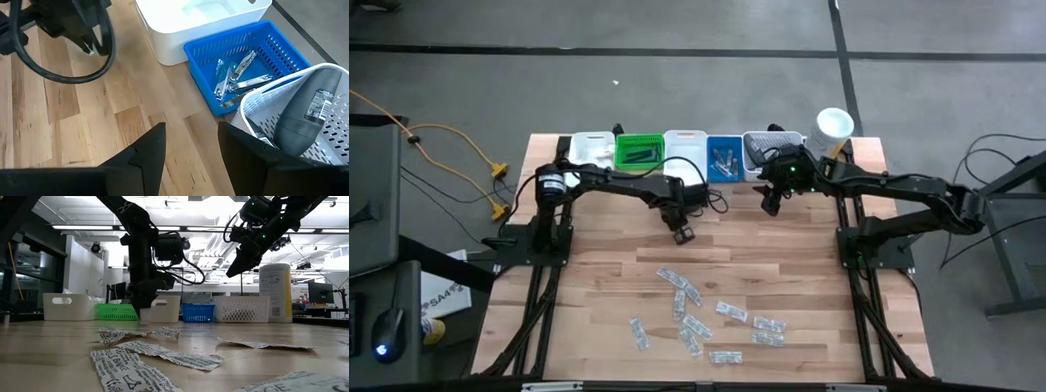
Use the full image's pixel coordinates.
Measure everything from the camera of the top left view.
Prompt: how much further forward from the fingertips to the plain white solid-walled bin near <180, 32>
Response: Around 152 mm forward.

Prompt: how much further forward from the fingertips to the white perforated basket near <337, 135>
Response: Around 104 mm forward.

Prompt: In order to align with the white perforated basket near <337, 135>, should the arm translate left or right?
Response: Right, judging by the image.

